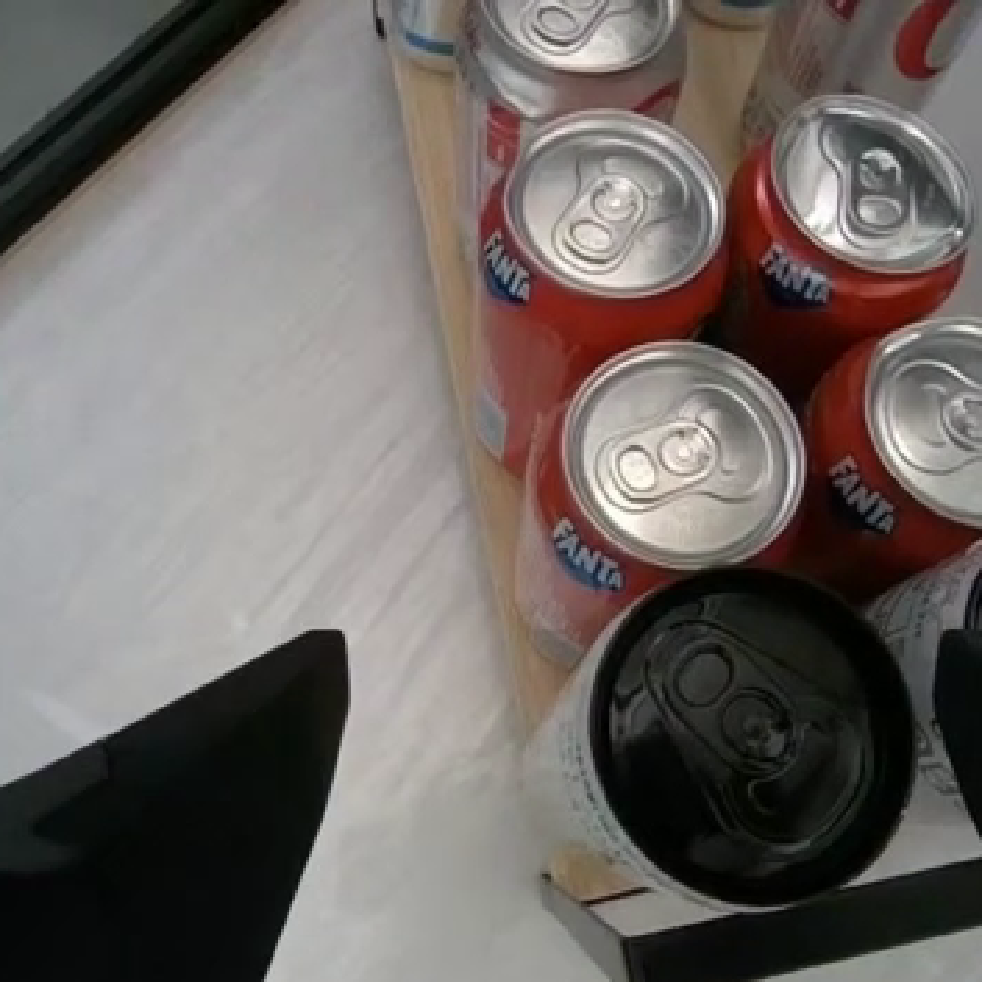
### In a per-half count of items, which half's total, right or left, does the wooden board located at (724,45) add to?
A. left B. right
B

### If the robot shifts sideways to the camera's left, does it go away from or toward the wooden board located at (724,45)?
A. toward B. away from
B

